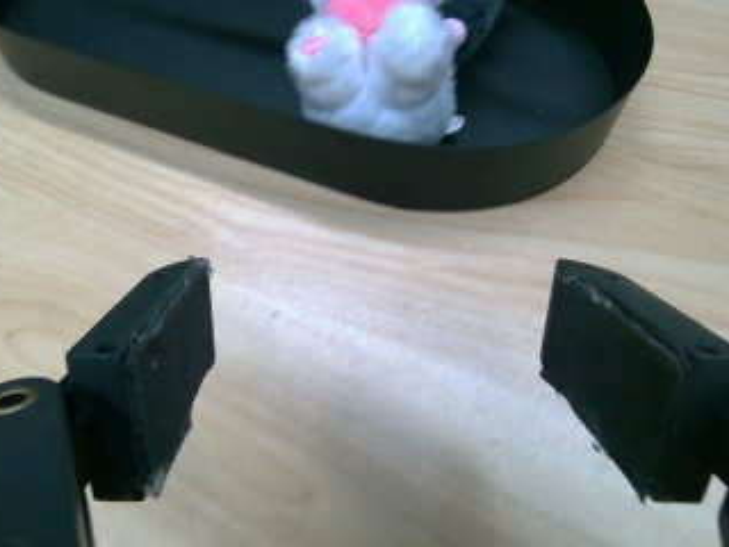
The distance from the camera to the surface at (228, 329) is 0.148 m.
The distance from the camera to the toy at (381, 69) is 0.145 m.
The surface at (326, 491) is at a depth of 0.124 m.
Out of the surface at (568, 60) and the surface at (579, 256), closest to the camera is the surface at (579, 256).
